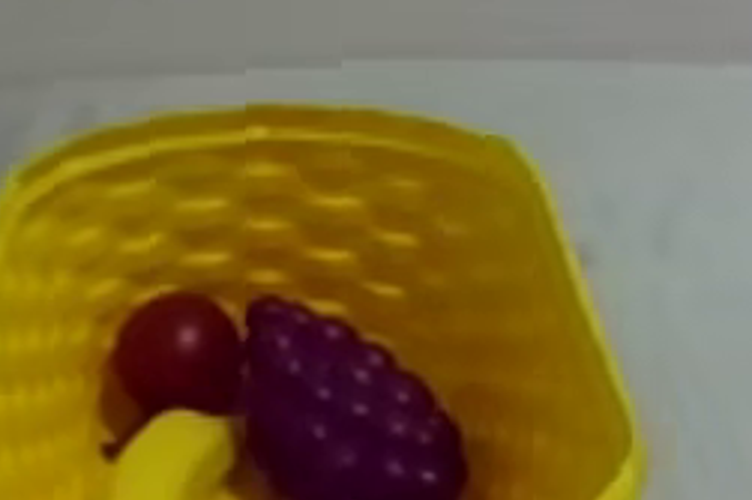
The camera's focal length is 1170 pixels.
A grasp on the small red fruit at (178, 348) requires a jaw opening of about 5 centimetres.
